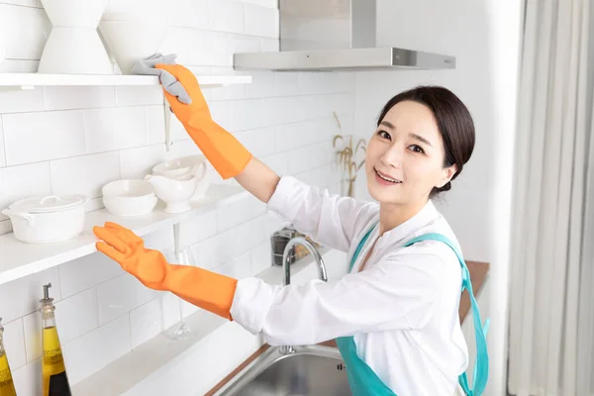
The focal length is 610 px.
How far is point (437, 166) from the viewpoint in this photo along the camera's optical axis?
135 centimetres

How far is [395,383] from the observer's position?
1327 millimetres

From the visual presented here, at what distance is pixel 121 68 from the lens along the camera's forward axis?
1290 millimetres

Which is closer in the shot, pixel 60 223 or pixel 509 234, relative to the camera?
pixel 60 223

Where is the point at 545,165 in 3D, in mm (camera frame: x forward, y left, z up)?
(2834, -1165, 151)

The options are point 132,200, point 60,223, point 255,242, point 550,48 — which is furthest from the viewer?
point 550,48

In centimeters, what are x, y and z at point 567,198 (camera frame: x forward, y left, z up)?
(279, -125, 0)

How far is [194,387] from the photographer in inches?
66.0

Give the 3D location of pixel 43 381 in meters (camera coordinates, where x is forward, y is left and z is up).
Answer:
(1.27, 0.53, -0.38)

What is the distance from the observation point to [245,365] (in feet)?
6.20

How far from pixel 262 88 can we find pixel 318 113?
1.62ft

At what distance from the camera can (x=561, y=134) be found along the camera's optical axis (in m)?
2.76

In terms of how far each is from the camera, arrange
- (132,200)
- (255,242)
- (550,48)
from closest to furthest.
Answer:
1. (132,200)
2. (255,242)
3. (550,48)

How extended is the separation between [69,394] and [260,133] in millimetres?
1081

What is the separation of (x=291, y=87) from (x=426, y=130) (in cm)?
102

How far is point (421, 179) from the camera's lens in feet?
4.41

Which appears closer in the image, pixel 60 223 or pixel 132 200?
pixel 60 223

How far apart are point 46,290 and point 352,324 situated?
2.02 feet

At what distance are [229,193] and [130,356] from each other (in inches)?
19.1

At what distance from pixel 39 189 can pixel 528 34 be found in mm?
2293

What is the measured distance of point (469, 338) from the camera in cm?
226

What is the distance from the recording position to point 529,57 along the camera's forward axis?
276 centimetres
